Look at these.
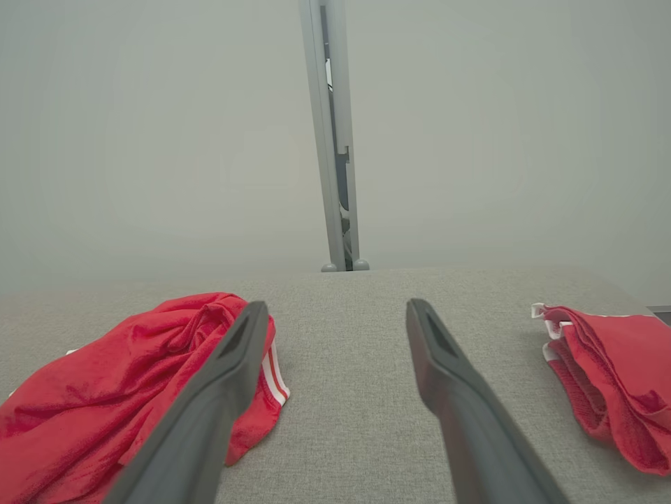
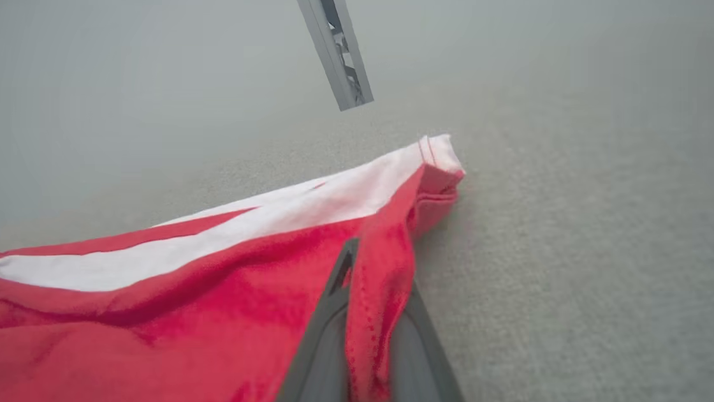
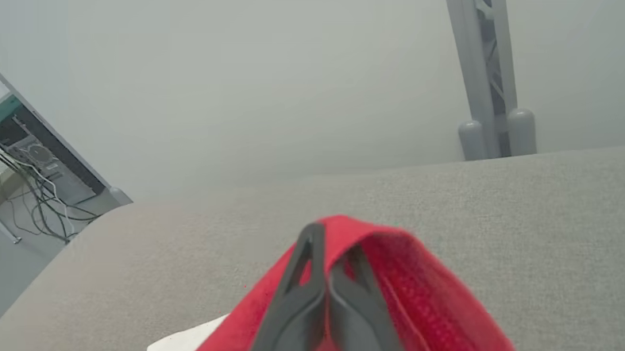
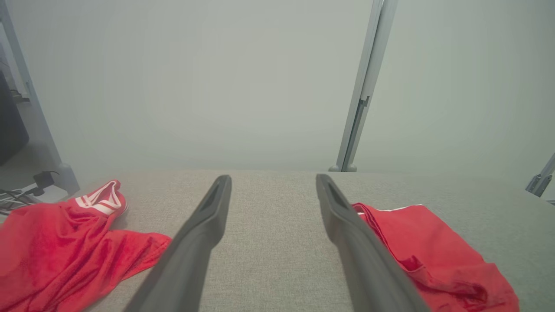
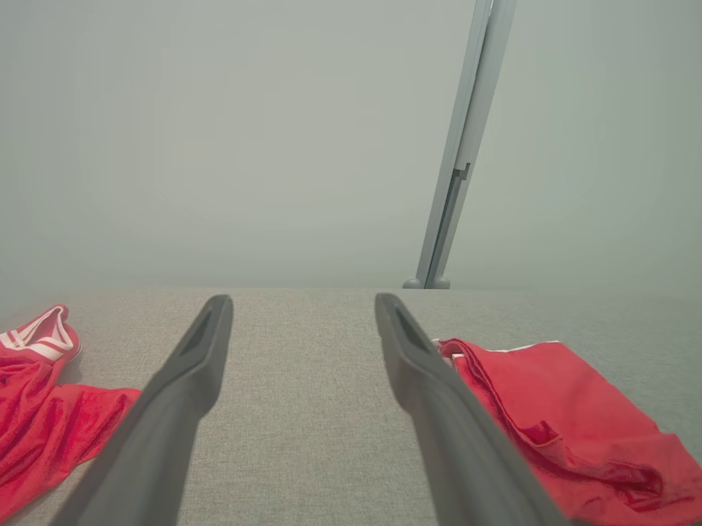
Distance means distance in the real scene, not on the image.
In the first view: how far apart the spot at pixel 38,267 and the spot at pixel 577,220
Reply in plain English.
The spot at pixel 38,267 and the spot at pixel 577,220 are 1278 mm apart.

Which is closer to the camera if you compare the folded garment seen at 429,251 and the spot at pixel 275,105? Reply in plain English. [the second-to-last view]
Of the folded garment seen at 429,251 and the spot at pixel 275,105, the shallower in depth is the folded garment seen at 429,251.

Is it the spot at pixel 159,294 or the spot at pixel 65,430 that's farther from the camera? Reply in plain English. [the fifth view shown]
Between the spot at pixel 159,294 and the spot at pixel 65,430, the greater distance from the camera belongs to the spot at pixel 159,294.

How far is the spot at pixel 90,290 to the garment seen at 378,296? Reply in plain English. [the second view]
The direct distance between the spot at pixel 90,290 and the garment seen at 378,296 works out to 174 mm.

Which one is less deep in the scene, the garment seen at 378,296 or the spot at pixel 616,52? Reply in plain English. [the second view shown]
When the garment seen at 378,296 and the spot at pixel 616,52 are compared by distance to the camera, the closer is the garment seen at 378,296.

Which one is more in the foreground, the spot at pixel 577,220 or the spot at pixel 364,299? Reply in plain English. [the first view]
Between the spot at pixel 364,299 and the spot at pixel 577,220, the nearer to the camera turns out to be the spot at pixel 364,299.

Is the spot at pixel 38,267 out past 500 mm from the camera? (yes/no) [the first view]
Yes

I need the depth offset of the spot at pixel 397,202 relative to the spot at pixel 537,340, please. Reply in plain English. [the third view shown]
Relative to the camera, the spot at pixel 397,202 is deeper than the spot at pixel 537,340 by 158 mm.

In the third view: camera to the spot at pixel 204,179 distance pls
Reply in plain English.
The estimated depth of the spot at pixel 204,179 from the camera is 969 mm.

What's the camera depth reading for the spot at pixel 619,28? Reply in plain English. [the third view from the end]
Looking through the camera, the spot at pixel 619,28 is about 495 mm away.

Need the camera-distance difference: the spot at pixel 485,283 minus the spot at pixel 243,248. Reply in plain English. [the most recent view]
How much farther the spot at pixel 485,283 is than the spot at pixel 243,248 from the camera: 175 mm.

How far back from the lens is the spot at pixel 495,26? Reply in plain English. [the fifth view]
The distance from the camera to the spot at pixel 495,26 comes out to 669 mm.

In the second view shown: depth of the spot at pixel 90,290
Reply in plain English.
The spot at pixel 90,290 lies at roughly 164 mm from the camera.

